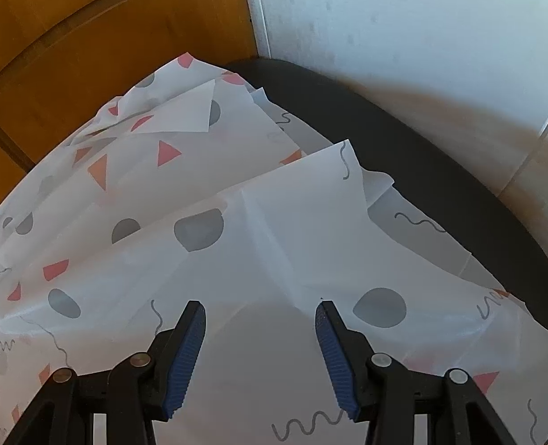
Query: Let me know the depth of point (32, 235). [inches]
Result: 7.9 inches
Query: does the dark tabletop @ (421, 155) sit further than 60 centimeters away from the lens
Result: no
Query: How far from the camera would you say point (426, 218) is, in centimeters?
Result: 19.7 centimeters
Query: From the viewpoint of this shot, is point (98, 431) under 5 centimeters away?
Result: no
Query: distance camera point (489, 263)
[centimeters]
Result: 16.9 centimeters
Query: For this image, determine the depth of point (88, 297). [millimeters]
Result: 161 millimeters
